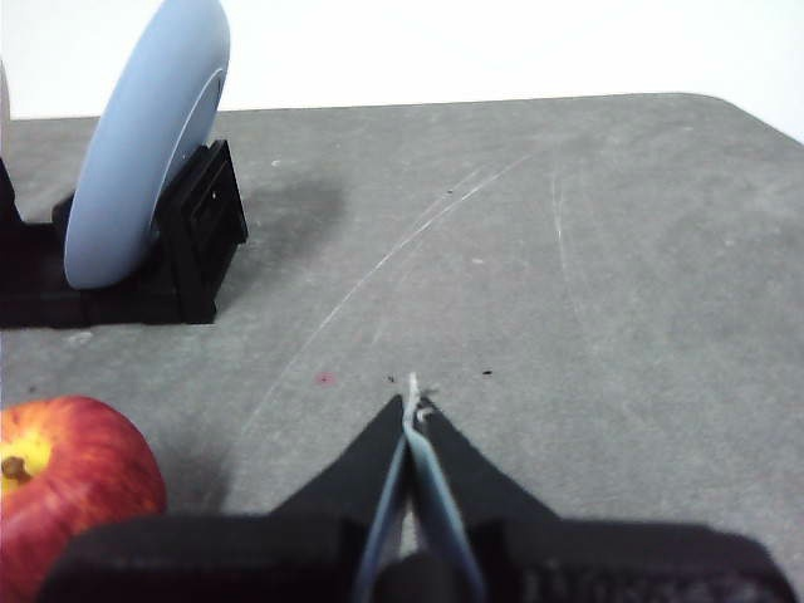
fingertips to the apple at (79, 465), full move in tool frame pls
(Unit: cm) left 11 cm, down 5 cm, forward 4 cm
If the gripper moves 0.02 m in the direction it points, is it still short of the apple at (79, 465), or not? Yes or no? yes
